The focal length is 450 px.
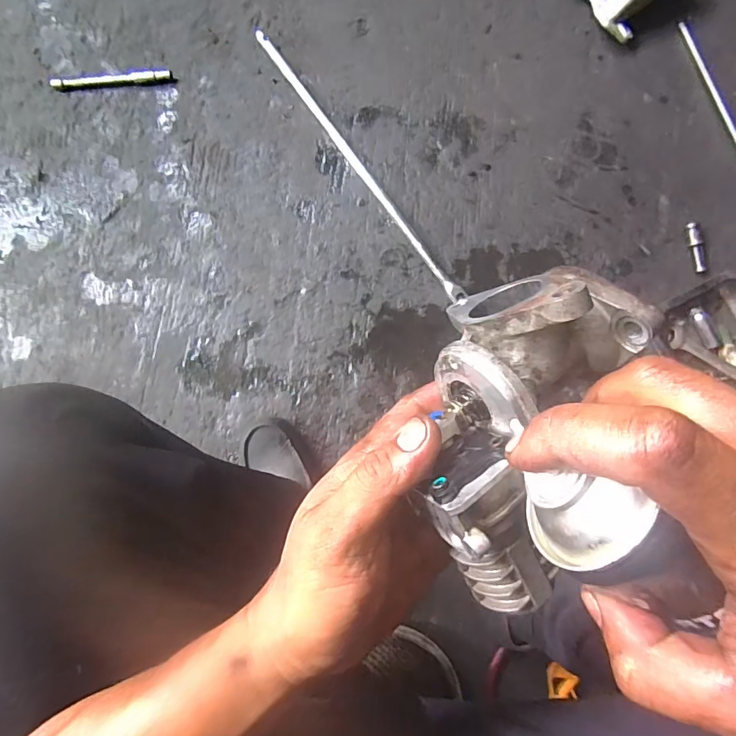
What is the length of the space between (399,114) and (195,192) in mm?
362

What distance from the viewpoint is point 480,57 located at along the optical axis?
0.753m

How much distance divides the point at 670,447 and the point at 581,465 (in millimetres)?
23

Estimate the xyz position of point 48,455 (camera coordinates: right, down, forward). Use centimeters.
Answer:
(-18.9, 5.2, 26.6)

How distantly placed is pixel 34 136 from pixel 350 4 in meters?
0.578

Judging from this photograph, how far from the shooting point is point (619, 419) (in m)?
0.122

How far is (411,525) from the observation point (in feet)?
0.797

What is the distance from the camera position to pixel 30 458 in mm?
263

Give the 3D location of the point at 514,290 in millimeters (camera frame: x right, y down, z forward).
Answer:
(80, -42, 245)

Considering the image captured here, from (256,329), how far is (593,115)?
651 mm

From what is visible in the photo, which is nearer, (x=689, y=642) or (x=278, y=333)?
(x=689, y=642)

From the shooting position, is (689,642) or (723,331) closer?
(689,642)

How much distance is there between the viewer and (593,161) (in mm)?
730

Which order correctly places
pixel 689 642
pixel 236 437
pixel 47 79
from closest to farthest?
1. pixel 689 642
2. pixel 236 437
3. pixel 47 79

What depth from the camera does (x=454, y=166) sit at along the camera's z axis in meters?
0.736

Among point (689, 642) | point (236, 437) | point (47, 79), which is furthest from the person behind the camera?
point (47, 79)

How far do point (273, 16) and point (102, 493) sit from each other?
834 millimetres

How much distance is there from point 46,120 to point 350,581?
3.068 feet

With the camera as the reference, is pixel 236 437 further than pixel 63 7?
No

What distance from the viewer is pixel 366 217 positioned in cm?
72.9

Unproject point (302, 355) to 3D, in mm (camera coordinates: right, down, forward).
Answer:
(-104, -19, 708)

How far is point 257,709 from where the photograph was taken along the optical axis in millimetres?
213

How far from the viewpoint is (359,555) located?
7.47 inches
